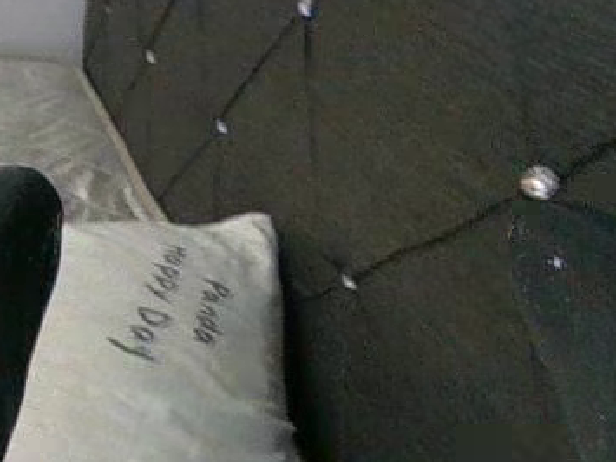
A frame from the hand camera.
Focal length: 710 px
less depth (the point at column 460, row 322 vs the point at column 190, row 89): The point at column 460, row 322
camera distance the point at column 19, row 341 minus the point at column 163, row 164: -80 cm
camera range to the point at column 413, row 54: 48 cm
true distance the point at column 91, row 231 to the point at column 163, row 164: 33 cm
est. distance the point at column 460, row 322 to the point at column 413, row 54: 18 cm
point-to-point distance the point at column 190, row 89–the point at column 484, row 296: 49 cm
